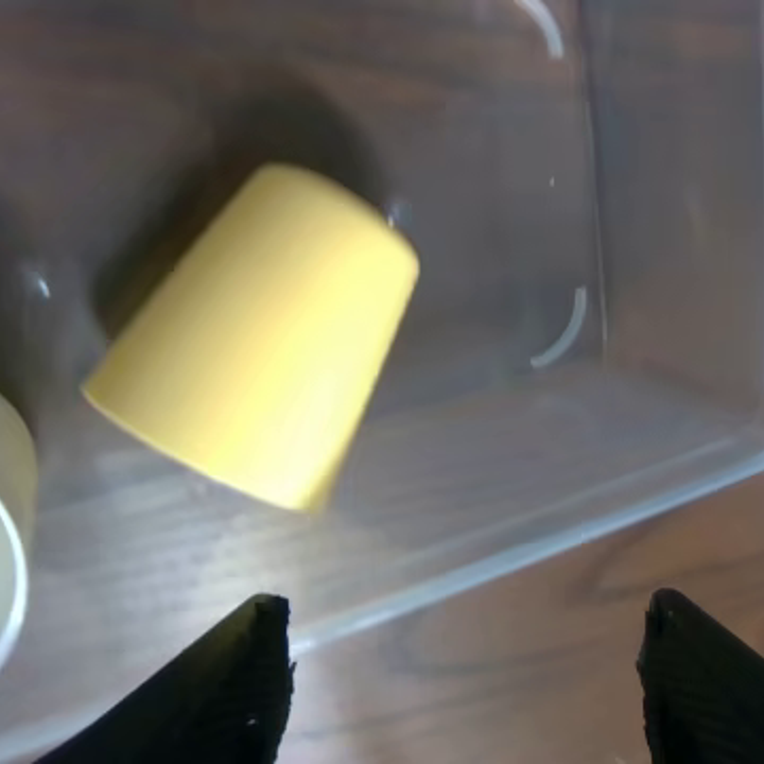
Query: The yellow cup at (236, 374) right of hand? (yes/no)
Result: No
Query: Down or up — which way should the gripper shift in the frame to retreat from the container at (13, 141)?
Result: Down
Query: Which lateral direction should the end effector move to get clear of the container at (13, 141)?
Result: Right
Query: Which direction in the image, down or up, should the yellow cup be moved toward the container at (13, 141)?
Result: Up
